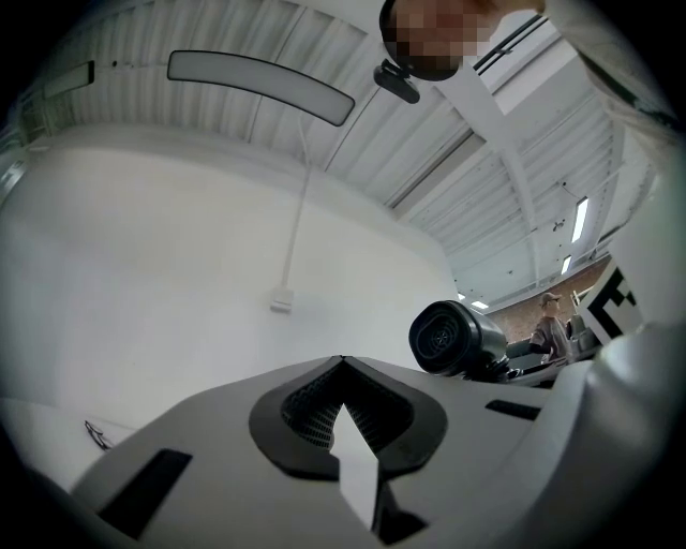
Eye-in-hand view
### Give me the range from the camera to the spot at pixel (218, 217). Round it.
Maybe 66 centimetres.

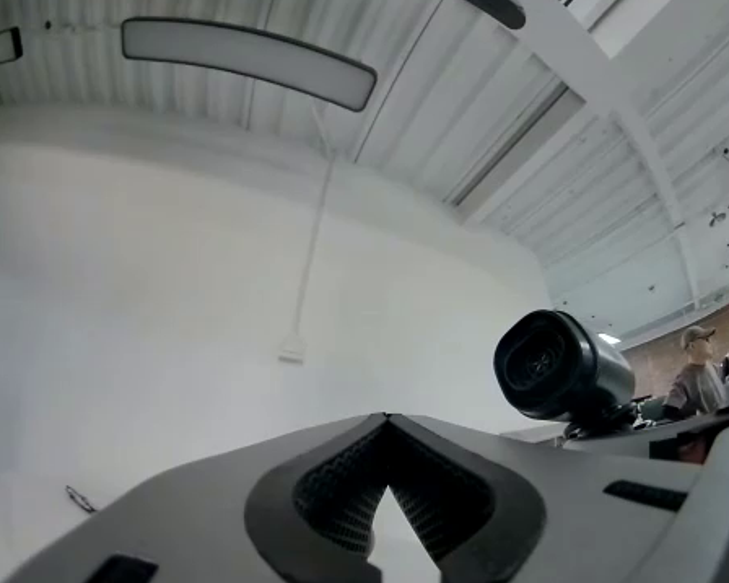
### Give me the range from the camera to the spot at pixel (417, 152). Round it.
Maybe 140 centimetres.

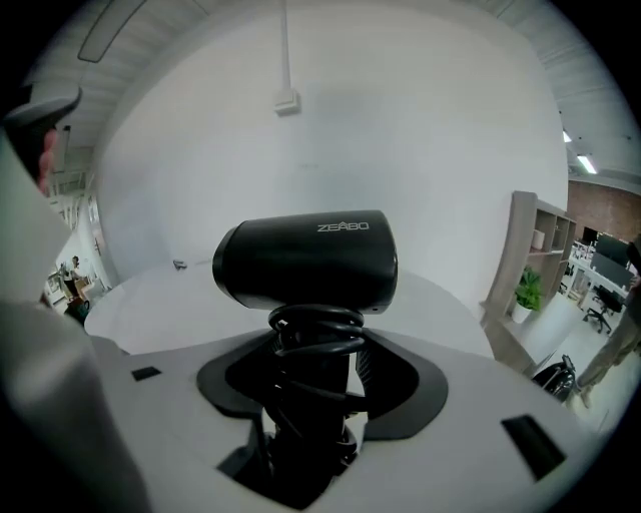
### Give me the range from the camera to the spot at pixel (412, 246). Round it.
Maybe 54 centimetres.

